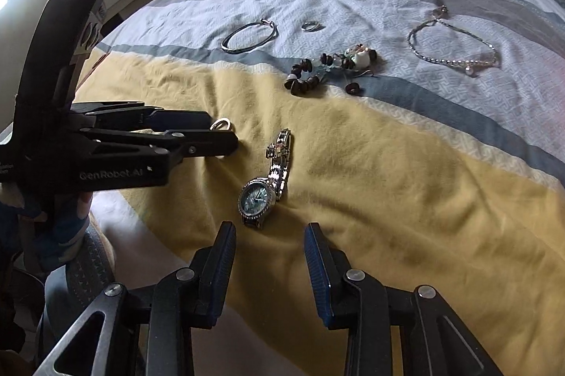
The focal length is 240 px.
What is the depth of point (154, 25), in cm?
43.6
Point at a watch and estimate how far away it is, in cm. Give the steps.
Position in the image: (259, 196)
Opposite edges: (243, 222), (291, 144)
Apparent size = sqrt((291 - 243)^2 + (222 - 144)^2) = 92 px
True size: about 5.7 cm
Distance = focal length * true size / apparent size = 240 * 5.7 / 92 = 14.9 cm
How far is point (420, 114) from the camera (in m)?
0.14
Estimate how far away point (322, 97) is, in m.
0.17
